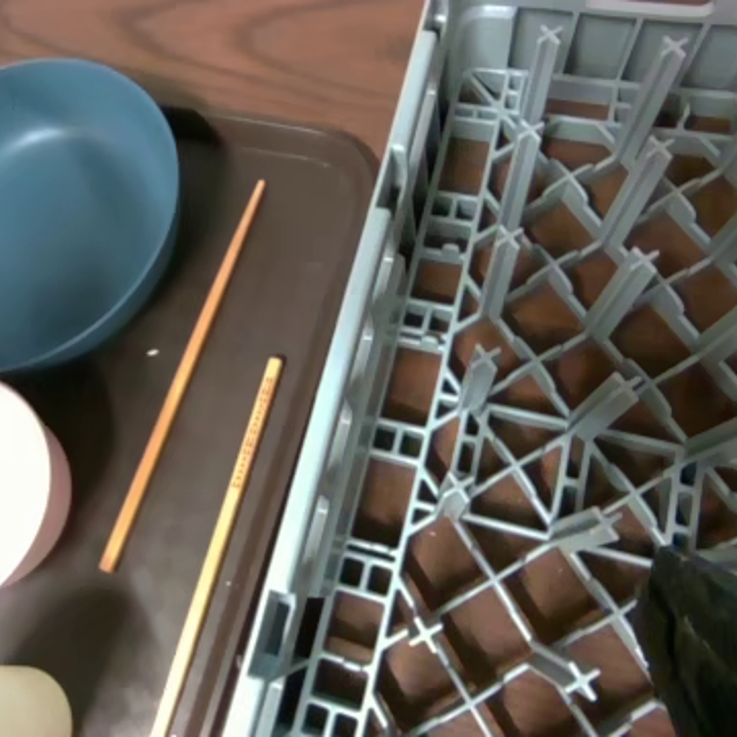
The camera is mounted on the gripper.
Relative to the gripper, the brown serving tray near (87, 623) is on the left.
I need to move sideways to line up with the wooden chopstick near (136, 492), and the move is nine centimetres to the left.
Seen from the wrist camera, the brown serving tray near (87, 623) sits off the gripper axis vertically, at nineteen centimetres down.
